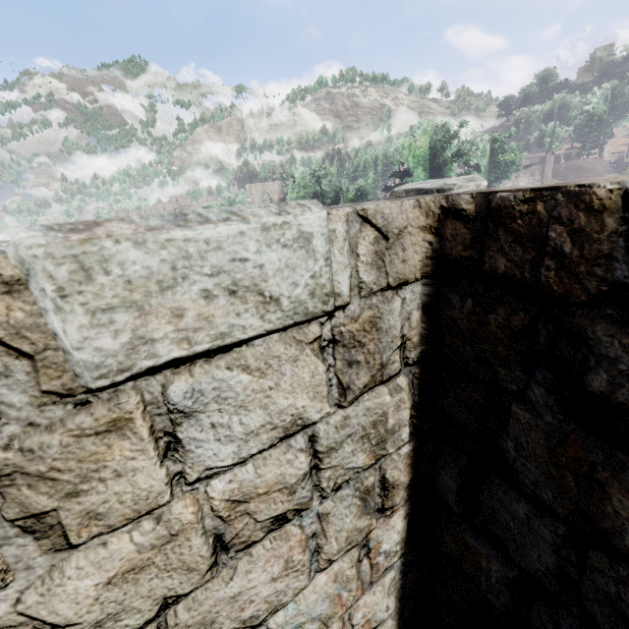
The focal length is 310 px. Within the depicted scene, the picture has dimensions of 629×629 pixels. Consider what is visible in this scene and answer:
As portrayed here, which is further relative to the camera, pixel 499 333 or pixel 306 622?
pixel 306 622

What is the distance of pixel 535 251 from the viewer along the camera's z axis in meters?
1.01

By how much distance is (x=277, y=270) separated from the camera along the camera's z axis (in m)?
0.94

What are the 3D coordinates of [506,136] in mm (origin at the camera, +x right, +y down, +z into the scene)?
(22796, -21163, 37312)

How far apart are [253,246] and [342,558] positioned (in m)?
1.57

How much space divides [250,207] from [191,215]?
164 mm

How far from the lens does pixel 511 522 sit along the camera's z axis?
1.38 meters

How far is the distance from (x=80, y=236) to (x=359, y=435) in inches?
48.0

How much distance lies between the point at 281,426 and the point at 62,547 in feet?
2.18

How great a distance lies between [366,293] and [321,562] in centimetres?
127

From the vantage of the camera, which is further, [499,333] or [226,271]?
[499,333]

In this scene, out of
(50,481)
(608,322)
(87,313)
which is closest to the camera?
(87,313)

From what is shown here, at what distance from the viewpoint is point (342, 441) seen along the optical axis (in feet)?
4.38

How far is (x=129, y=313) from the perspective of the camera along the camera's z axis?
29.7 inches

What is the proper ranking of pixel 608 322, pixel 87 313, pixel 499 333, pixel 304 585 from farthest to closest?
pixel 304 585 > pixel 499 333 > pixel 608 322 > pixel 87 313

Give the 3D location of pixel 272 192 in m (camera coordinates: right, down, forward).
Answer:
(-6.72, -19.67, 50.56)

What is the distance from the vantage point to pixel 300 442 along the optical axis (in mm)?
1205

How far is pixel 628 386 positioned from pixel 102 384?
1423mm

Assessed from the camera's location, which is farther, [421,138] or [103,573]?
[421,138]

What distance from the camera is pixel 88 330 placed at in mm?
719

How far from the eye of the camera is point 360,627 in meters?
1.80

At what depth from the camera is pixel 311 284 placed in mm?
1012

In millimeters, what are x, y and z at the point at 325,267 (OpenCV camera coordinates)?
(37, -152, 1027)
